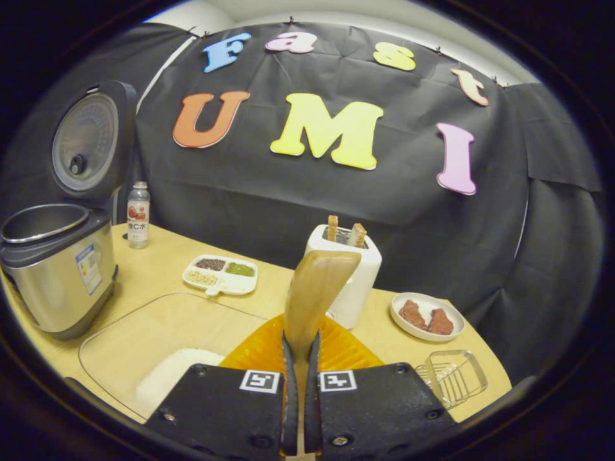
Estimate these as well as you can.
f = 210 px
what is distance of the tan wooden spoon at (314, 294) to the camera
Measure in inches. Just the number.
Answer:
4
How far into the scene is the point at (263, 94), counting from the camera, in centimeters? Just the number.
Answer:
58
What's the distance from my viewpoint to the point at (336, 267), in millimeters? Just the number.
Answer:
91
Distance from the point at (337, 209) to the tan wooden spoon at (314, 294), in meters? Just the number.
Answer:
0.55
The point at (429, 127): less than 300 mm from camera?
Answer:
no
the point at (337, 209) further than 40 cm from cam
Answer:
yes
